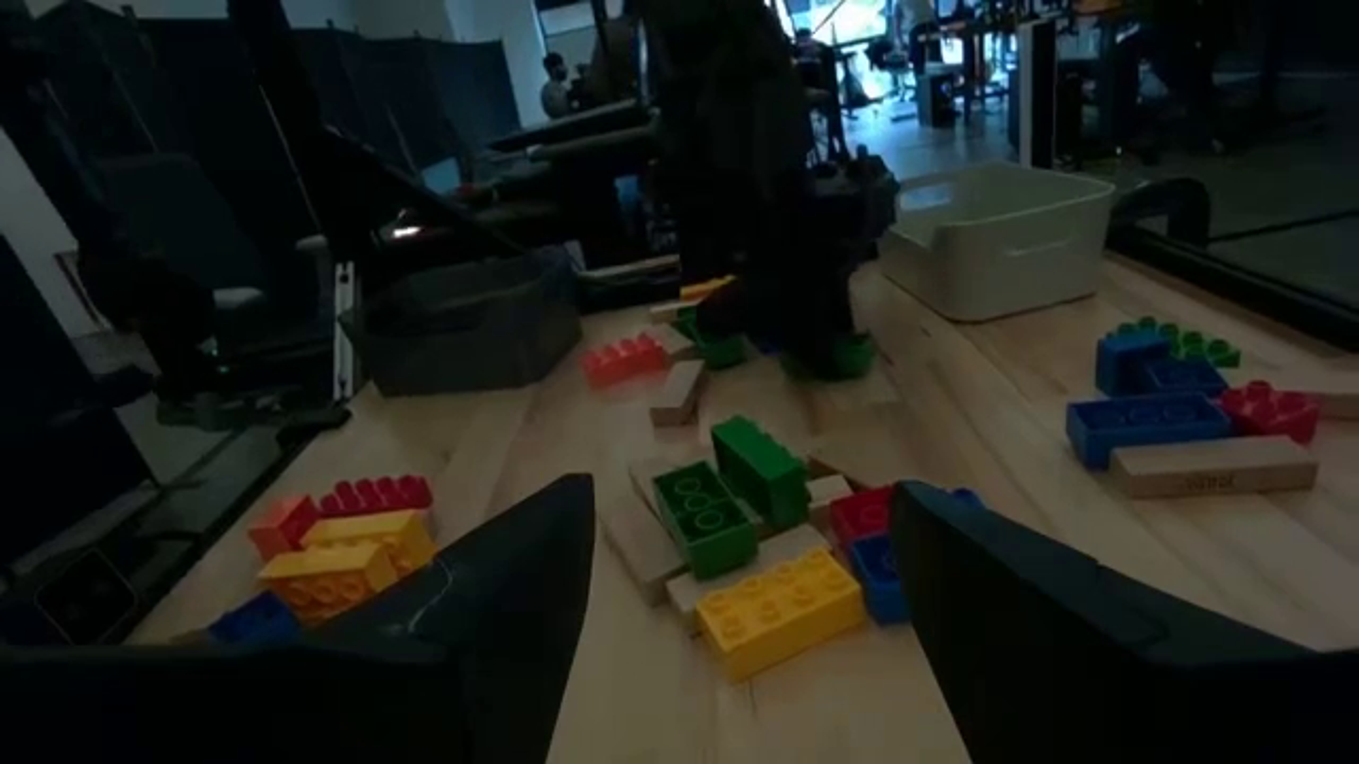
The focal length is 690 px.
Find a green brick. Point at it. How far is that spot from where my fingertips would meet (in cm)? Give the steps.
Where the fingertips would meet: at (753, 503), depth: about 10.9 cm
Green brick: at (710, 529), depth: about 31.0 cm
Forward = object depth - fingertip depth = 31.0 - 10.9 = 20.1 cm
Right of the fingertips: about 0.0 cm
Down from the fingertips: about 4.6 cm
Straight-line distance = sqrt(forward^2 + right^2 + down^2) = sqrt(20.1^2 + 0.0^2 + 4.6^2) = 20.6 cm
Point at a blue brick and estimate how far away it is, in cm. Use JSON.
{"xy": [1173, 374], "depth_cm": 37.4}
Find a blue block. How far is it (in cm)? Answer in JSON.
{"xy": [1143, 421], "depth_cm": 34.6}
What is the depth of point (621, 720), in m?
0.27
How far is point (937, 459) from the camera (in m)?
0.39
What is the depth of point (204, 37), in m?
2.11
